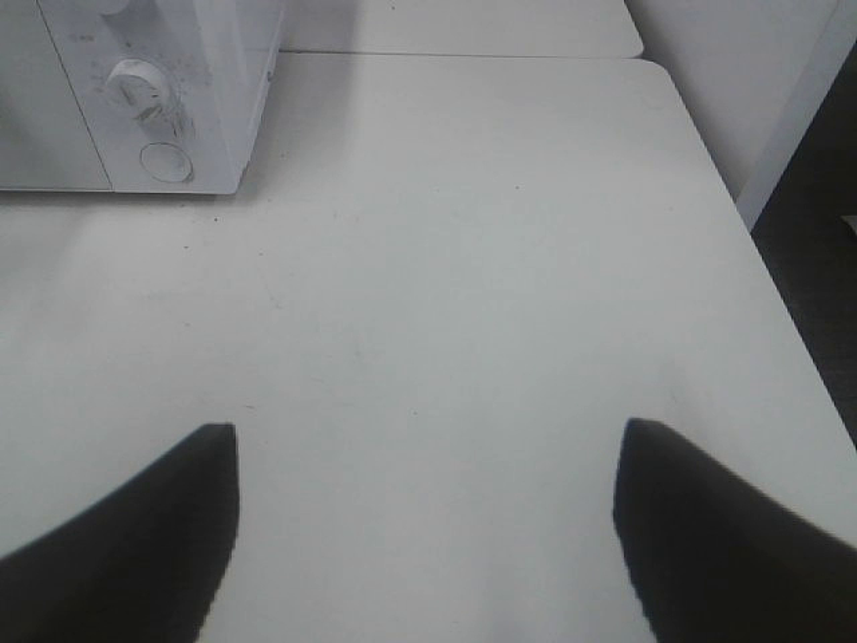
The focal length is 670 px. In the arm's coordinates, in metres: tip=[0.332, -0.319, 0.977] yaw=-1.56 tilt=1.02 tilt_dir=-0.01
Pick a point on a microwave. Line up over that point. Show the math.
Microwave: pixel (79, 121)
Spot straight below the gripper: below the picture
Error right in the picture ≈ -0.226 m
Error up in the picture ≈ 0.332 m
Picture right, in the arm's axes = (cos(yaw), sin(yaw)) = (cos(-1.56), sin(-1.56)) = (0.011, -1.000)
Picture up, in the arm's axes = (-sin(yaw), cos(yaw)) = (1.000, 0.011)
Move = error right × picture right + error up × picture up = -0.226 × (0.011, -1.000) + 0.332 × (1.000, 0.011) = (0.330, 0.230) m
Target = tip + move = (0.332, -0.319) + (0.330, 0.230) = (0.662, -0.089) m
Distance to move = √(0.330² + 0.230²) = 0.402 m
Already lined up (within 0.02 m)? 0.402 ≥ 0.02, so no
